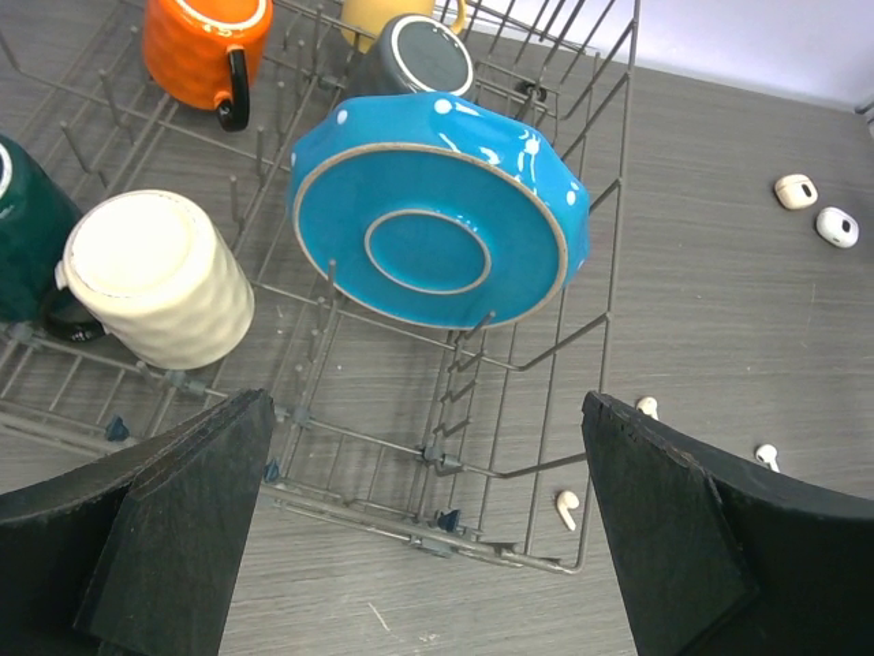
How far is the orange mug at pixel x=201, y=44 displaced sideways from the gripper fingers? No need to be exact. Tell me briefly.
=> 6 in left.
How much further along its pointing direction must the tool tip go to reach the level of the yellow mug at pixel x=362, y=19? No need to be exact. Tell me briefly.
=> The yellow mug at pixel x=362, y=19: 17 in.
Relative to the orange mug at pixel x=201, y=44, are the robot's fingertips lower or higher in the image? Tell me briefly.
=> The robot's fingertips are lower in the image.
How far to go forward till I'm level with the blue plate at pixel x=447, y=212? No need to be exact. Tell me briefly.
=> About 6 in.
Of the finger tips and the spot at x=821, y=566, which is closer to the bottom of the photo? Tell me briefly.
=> The spot at x=821, y=566 is closer to the bottom edge than the finger tips.
